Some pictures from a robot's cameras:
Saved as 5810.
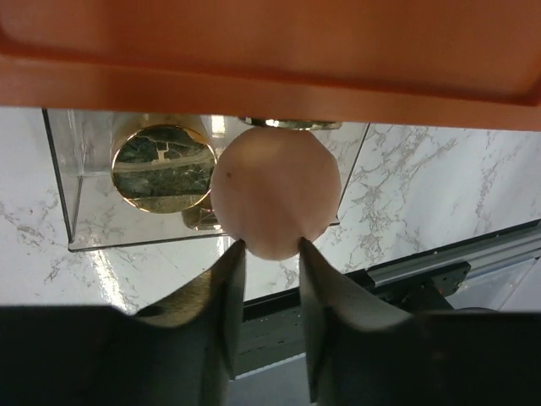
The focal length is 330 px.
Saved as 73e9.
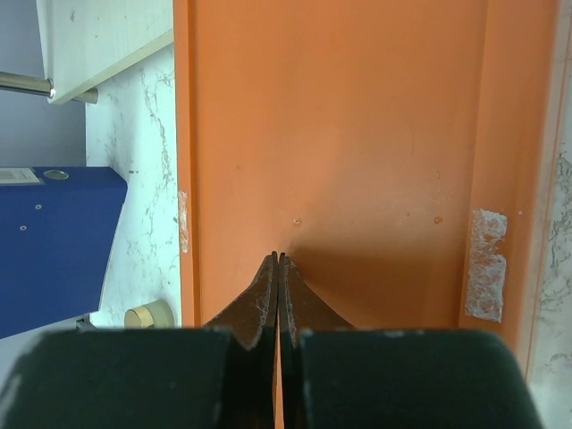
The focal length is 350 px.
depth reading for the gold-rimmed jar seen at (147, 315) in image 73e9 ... 47.3 cm
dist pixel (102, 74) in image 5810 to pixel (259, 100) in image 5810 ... 2.9 cm
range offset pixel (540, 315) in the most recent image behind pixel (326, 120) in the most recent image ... 8.0 cm
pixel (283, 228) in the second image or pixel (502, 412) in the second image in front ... Pixel (502, 412) in the second image
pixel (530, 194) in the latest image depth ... 9.1 cm
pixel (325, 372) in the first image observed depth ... 8.2 cm
